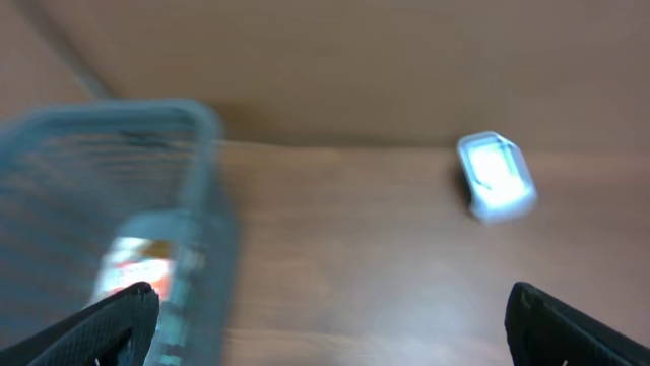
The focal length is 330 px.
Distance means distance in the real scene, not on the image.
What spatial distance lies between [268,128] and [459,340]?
0.534 m

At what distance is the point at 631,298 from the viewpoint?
51.5 centimetres

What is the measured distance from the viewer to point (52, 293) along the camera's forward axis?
0.460 metres

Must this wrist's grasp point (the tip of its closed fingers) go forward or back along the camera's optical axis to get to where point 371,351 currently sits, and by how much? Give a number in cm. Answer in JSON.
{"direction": "forward", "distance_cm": 41.3}

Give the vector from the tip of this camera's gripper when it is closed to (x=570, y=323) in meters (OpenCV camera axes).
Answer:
(0.052, -0.005, -0.028)

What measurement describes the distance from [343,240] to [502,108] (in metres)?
0.372

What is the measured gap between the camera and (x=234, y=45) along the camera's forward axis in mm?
556

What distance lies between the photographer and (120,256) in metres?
0.577

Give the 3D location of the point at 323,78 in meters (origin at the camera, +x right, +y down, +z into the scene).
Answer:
(-0.005, -0.186, 0.586)

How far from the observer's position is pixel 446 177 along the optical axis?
2.191ft

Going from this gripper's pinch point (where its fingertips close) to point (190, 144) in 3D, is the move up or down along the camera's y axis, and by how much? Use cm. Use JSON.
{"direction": "up", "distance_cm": 9.1}

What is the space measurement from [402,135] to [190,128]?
1.363ft

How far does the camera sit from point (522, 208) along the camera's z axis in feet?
2.016

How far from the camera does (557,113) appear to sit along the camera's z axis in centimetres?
58.2

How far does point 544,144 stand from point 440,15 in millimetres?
369

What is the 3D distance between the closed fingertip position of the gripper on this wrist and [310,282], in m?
0.500

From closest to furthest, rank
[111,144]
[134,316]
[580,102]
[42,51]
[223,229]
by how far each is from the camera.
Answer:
1. [134,316]
2. [223,229]
3. [111,144]
4. [580,102]
5. [42,51]

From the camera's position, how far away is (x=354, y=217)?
636mm

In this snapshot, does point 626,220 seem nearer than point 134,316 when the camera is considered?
No

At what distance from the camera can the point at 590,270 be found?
1.783ft

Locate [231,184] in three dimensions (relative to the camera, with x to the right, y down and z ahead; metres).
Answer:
(-0.203, 0.002, 0.706)

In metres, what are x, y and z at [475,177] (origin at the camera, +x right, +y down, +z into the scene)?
(0.265, -0.011, 0.581)

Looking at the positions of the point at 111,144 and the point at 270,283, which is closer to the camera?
the point at 111,144

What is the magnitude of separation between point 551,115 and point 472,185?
19.2 centimetres

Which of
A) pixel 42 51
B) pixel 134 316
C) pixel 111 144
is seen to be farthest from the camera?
pixel 42 51

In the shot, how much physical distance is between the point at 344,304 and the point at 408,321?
0.106 metres
